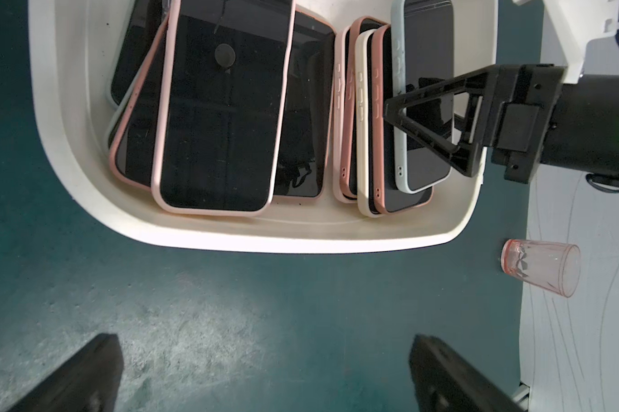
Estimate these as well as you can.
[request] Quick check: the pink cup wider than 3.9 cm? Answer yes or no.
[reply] Yes.
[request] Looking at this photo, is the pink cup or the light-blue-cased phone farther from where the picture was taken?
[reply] The pink cup.
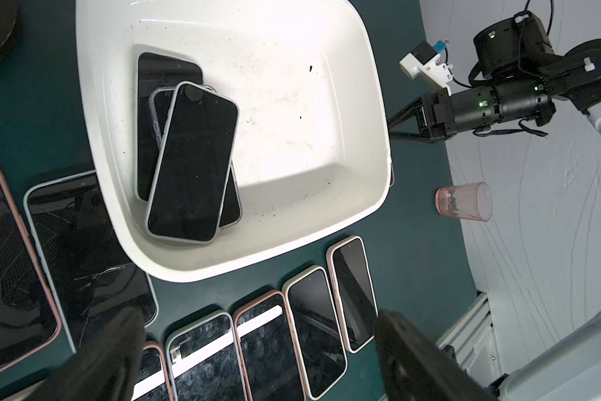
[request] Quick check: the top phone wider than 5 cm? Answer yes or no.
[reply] Yes.
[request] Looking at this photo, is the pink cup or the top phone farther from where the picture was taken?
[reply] The pink cup.
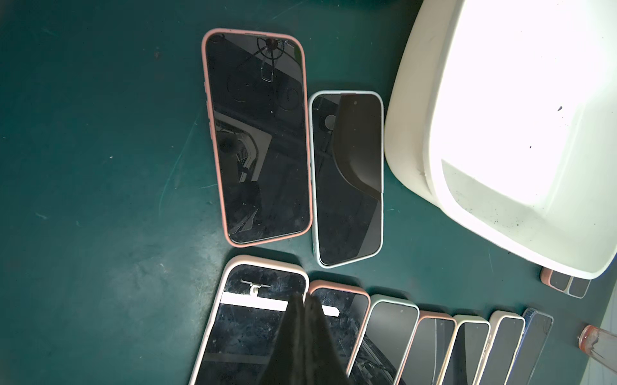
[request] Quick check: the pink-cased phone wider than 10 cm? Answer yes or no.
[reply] No.
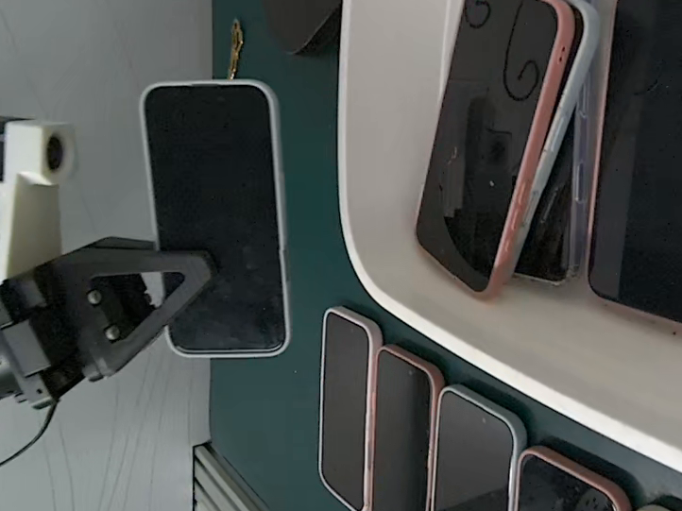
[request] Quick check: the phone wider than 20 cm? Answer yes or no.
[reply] No.
